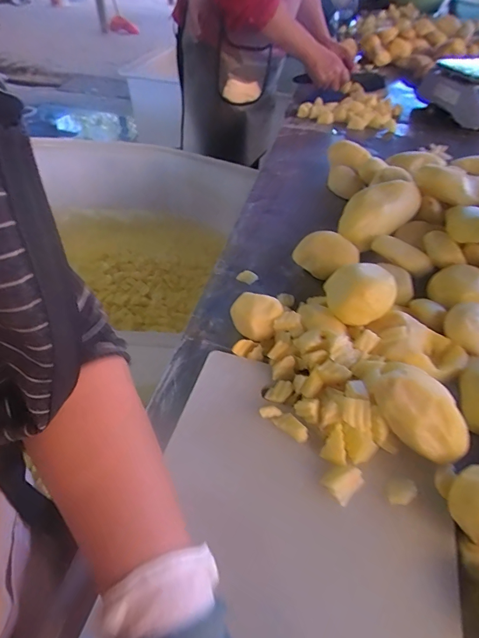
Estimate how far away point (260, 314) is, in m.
0.443
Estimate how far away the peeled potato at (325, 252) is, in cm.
54.6
